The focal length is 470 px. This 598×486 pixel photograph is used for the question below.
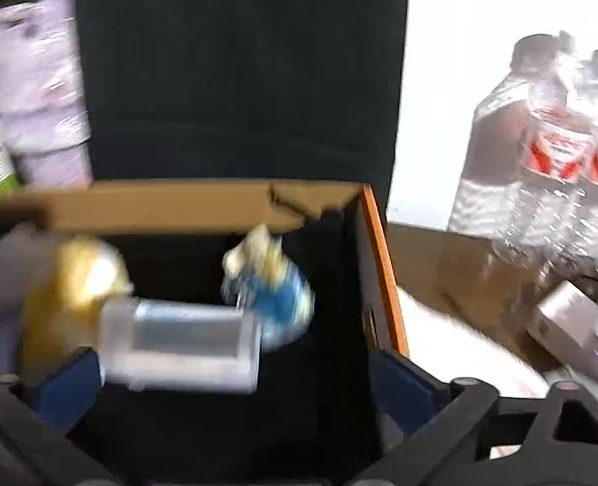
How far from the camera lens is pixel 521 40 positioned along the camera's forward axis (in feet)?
1.107

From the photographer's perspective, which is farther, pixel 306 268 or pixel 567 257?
pixel 567 257

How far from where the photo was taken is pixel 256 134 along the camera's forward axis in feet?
1.113

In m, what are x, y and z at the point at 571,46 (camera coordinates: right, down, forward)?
(0.234, -0.161, 0.319)

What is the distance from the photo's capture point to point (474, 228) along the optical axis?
1.522 ft

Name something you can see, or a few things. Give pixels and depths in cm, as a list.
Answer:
- container [180, 343]: 23.1 cm
- toy [73, 293]: 24.7 cm
- box [173, 199]: 31.2 cm

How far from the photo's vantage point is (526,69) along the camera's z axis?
1.155 feet

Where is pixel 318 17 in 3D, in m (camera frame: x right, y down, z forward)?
(0.016, -0.143, 0.276)

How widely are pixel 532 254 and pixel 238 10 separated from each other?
364 millimetres

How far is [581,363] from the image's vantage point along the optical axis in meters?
0.287

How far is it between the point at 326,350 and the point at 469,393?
0.642 ft

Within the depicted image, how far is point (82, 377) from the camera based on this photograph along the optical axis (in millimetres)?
108

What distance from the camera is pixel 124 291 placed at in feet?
0.911

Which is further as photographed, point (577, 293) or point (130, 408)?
point (577, 293)

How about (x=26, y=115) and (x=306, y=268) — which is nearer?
(x=306, y=268)

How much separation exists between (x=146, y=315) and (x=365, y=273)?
13.5 centimetres

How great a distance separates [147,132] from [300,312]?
0.195 metres

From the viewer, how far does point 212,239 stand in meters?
0.327
